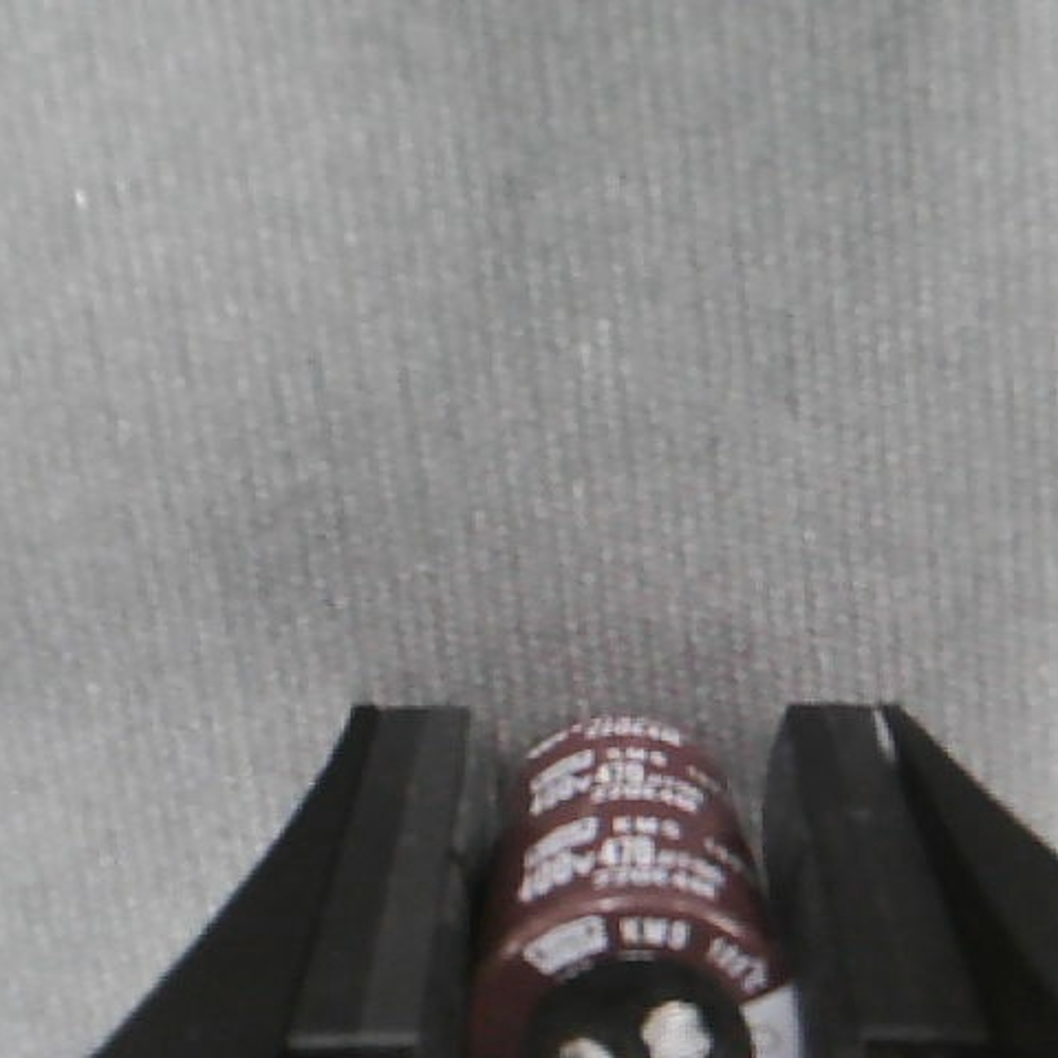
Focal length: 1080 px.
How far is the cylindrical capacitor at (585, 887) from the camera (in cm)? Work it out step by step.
True size ≈ 2.3 cm
Edge pixels: (490, 887), (757, 887)
Apparent size = 757 - 490 = 267 px
Distance = focal length × true size / apparent size = 1080 × 2.3 / 267 = 9.3 cm
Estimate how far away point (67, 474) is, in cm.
12.0
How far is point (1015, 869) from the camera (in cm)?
8.0
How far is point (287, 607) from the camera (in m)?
0.12
